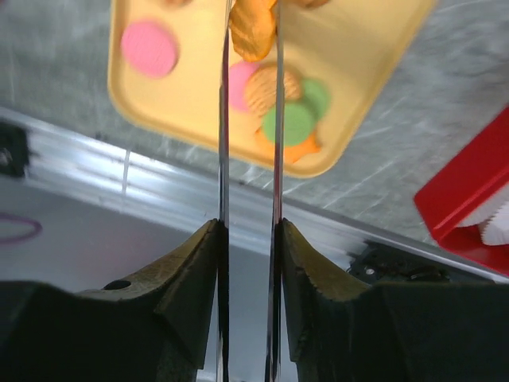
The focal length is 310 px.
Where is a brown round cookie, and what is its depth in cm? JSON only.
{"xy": [260, 87], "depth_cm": 25.7}
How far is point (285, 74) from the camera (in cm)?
25.2
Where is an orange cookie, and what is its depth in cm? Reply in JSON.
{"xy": [251, 17], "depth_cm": 20.1}
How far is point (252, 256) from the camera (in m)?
0.42
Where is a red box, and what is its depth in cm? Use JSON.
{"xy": [475, 173], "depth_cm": 28.1}
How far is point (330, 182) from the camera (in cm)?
34.0
